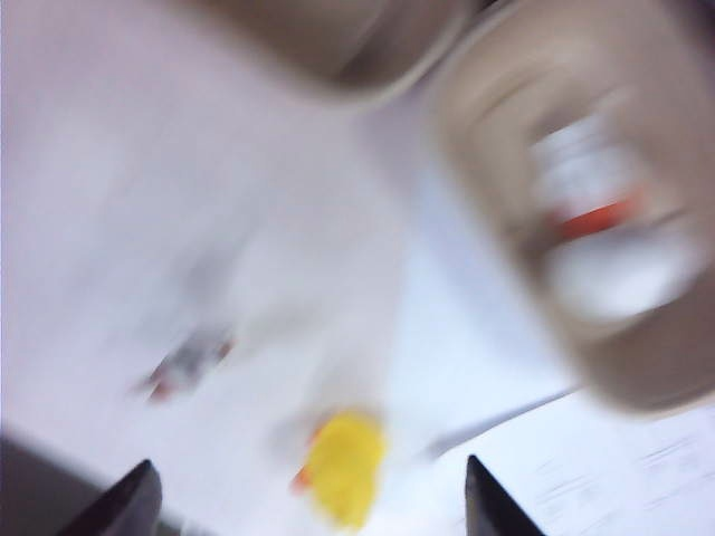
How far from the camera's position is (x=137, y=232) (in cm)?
25.2

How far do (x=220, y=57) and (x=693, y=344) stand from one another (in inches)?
10.25

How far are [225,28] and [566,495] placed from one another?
302 millimetres

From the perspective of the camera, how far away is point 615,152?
0.23m

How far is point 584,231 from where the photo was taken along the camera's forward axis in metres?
0.24

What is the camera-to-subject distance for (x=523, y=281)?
253mm

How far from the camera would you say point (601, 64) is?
0.771ft

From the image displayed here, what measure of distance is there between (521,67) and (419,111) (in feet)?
0.16

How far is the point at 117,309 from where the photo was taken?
26.0 cm

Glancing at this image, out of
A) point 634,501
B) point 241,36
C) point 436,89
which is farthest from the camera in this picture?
point 634,501

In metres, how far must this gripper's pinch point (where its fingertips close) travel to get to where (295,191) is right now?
0.17

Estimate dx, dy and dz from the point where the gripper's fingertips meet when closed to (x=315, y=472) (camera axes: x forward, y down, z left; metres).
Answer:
(0.143, 0.060, 0.014)

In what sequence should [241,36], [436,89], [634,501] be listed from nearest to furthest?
[436,89]
[241,36]
[634,501]

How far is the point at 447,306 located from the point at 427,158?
0.251 ft

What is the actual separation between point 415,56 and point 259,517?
25.1cm

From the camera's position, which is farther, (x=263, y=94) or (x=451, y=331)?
(x=451, y=331)

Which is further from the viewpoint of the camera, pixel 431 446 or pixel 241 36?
pixel 431 446

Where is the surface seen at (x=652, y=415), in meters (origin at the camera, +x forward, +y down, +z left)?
(0.226, 0.066, -0.128)

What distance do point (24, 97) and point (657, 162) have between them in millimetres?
299

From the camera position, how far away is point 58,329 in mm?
261

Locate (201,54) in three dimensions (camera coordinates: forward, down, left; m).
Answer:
(0.238, -0.099, 0.076)

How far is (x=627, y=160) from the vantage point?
9.19 inches

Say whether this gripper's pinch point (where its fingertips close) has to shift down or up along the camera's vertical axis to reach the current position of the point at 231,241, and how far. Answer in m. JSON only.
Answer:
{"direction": "up", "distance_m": 0.049}

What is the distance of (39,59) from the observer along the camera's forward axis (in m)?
0.24

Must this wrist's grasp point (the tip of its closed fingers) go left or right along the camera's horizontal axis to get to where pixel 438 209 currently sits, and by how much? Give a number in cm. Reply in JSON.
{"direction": "right", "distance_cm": 4.6}

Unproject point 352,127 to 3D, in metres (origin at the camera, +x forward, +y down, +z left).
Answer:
(0.246, -0.067, 0.006)

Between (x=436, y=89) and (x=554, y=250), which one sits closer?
(x=436, y=89)
